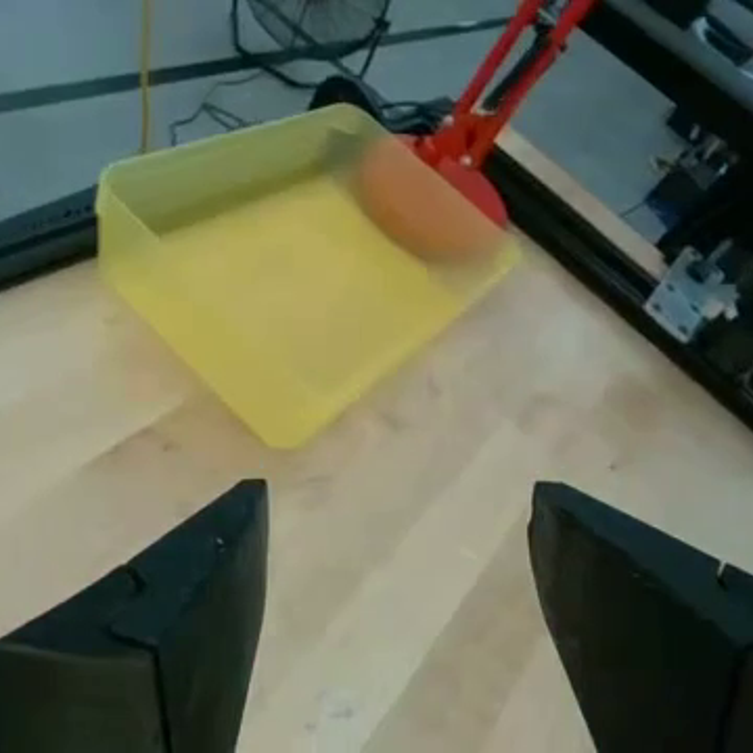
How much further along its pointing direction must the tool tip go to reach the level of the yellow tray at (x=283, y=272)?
0.38 meters
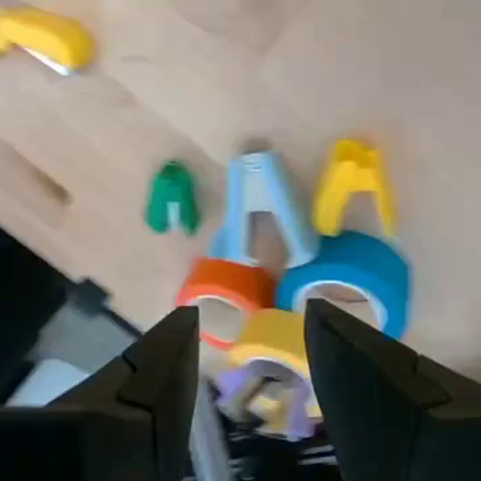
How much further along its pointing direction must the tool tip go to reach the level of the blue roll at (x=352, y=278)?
0.08 meters
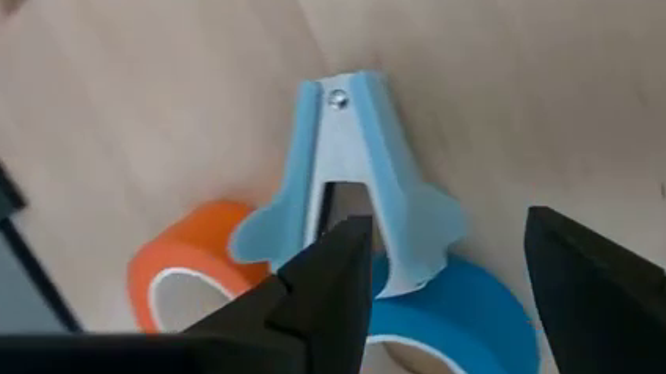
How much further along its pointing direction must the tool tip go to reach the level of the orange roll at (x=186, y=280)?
0.04 meters
